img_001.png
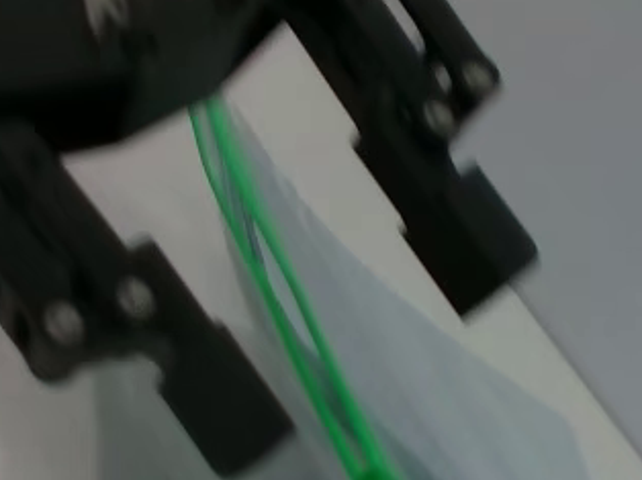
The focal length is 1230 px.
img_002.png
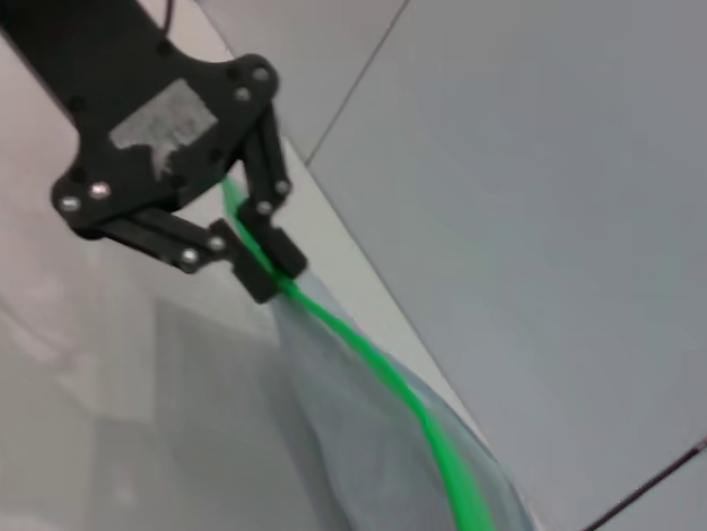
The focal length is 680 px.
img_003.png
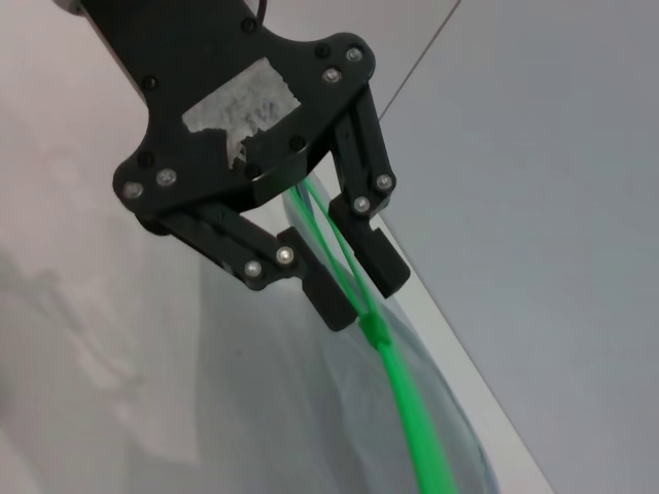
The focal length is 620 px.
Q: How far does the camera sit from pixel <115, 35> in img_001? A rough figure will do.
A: 0.17 meters
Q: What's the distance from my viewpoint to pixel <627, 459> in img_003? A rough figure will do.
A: 0.41 meters
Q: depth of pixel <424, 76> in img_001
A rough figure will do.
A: 0.20 meters
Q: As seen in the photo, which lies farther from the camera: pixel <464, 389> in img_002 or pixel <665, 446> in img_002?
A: pixel <464, 389> in img_002
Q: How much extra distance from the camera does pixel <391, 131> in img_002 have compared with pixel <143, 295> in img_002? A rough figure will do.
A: 0.14 meters
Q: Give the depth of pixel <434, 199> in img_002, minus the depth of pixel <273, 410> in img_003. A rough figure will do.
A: 0.17 meters
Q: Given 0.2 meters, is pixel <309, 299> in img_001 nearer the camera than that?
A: no
